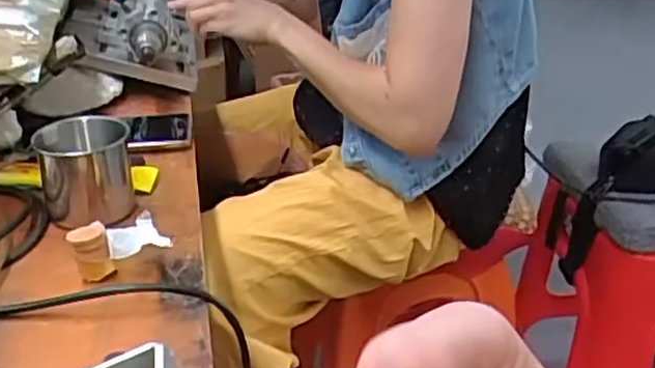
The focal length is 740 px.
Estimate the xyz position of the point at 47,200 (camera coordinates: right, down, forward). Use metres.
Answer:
(-0.234, 0.014, 0.609)

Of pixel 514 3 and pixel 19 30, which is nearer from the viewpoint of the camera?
pixel 19 30

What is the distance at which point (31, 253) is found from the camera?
54.2 centimetres

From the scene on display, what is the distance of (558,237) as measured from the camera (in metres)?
1.189

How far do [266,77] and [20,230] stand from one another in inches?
53.56

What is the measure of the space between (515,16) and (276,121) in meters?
0.453

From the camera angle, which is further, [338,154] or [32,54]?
[338,154]

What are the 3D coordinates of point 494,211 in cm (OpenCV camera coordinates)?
(22.1, 3.7, 99.4)

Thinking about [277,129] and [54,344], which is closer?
[54,344]

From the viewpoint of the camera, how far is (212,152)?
1199 mm

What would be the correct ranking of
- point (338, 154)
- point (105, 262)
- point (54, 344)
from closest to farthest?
point (54, 344), point (105, 262), point (338, 154)

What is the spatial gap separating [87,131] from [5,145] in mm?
166

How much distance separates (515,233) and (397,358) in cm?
94.6

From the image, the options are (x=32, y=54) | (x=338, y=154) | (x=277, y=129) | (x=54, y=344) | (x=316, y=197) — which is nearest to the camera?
(x=54, y=344)

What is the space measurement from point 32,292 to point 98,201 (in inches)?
4.52

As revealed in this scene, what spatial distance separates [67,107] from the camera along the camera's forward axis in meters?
0.806

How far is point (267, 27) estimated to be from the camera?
2.833 feet

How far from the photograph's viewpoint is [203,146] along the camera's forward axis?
1.193 meters

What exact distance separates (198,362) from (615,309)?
774 millimetres

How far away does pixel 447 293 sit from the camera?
3.535 ft

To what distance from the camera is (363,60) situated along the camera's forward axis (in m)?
0.871

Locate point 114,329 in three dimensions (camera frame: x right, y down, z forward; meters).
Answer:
(-0.137, 0.093, 0.471)

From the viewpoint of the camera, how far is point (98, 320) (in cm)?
47.4
